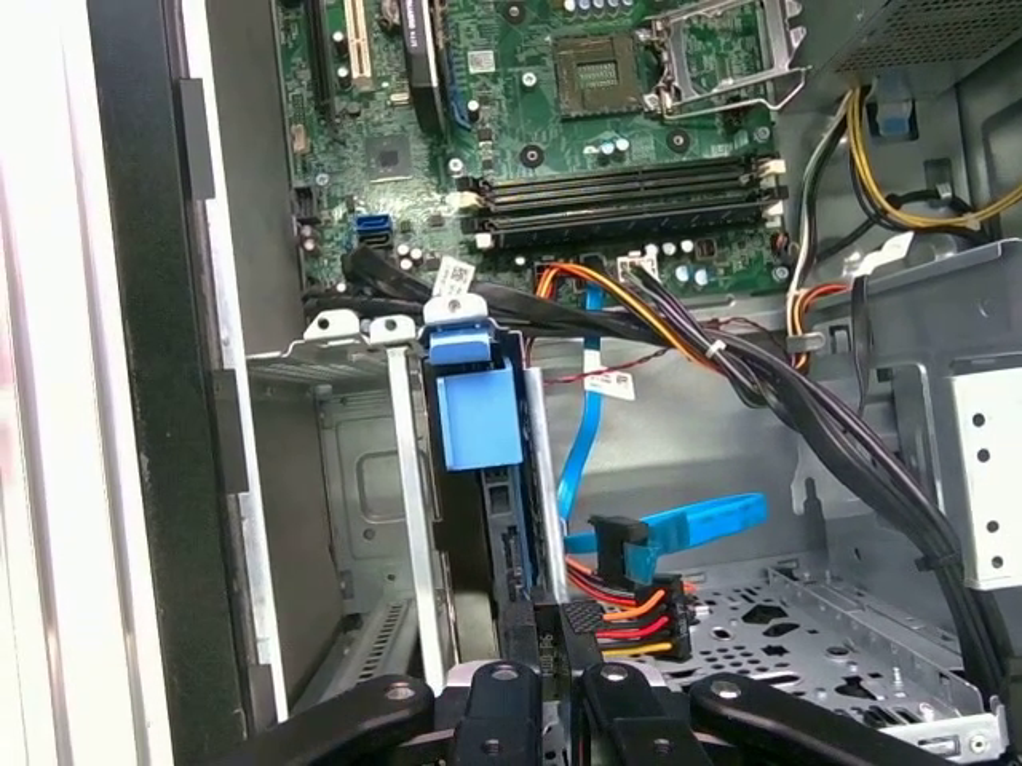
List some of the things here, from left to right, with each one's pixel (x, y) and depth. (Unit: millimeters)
black ram slot: [318, 37]; 305 mm
blue plastic latch: [465, 345]; 171 mm
blue plastic latch: [479, 410]; 174 mm
green motherboard: [535, 90]; 318 mm
black ram slot: [586, 179]; 311 mm
black ram slot: [633, 193]; 310 mm
black ram slot: [661, 217]; 292 mm
metal cpu socket bracket: [676, 96]; 317 mm
blue plastic latch: [685, 527]; 207 mm
yellow cable: [856, 136]; 300 mm
blue plastic latch: [891, 93]; 322 mm

